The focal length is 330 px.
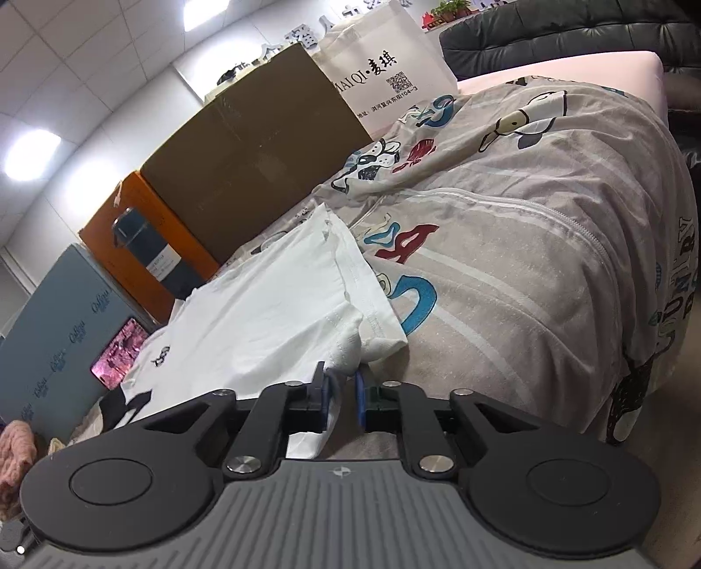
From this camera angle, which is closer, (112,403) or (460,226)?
(460,226)

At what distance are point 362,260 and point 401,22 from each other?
0.586 m

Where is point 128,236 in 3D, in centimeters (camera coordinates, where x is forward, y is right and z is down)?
(50.0, -39.4, -10.3)

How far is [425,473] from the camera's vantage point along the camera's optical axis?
0.054 meters

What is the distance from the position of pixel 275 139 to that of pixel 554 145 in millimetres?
534

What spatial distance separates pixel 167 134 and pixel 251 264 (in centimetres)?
389.0

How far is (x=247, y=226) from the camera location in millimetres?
652

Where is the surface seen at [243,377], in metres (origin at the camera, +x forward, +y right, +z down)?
(0.224, -0.072, 0.062)

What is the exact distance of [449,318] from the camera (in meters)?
0.164

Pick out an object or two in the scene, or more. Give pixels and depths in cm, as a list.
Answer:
- bed [548,262]: 14.7 cm

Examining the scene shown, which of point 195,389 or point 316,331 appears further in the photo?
point 195,389

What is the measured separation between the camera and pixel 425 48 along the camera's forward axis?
0.538 m

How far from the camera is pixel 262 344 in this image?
0.256m

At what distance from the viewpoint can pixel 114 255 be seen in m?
0.566

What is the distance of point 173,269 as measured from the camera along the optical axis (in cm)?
55.5

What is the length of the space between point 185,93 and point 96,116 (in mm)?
1165

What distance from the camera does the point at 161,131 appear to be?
3159mm
